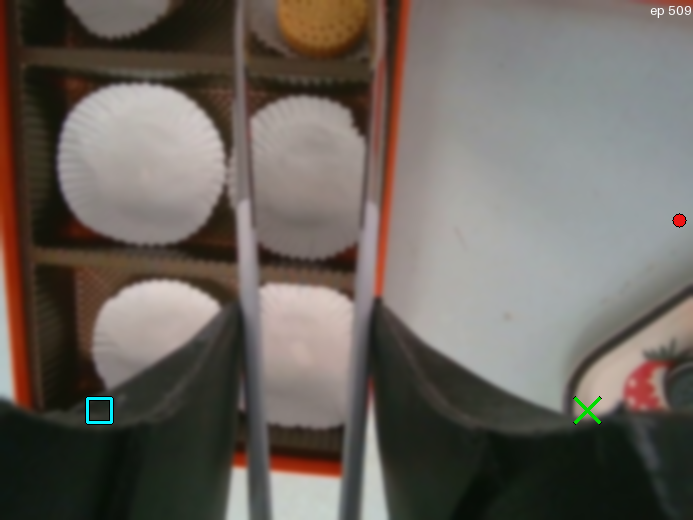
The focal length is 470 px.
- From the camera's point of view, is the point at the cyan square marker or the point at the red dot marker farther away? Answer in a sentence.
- Of the pair the point at the red dot marker and the point at the cyan square marker, the one farther out is the point at the red dot marker.
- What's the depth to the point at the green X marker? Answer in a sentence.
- Judging by eye, the point at the green X marker is 298 mm from the camera.
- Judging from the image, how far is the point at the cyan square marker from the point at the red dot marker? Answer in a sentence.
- The actual distance between the point at the cyan square marker and the point at the red dot marker is close to 311 mm.
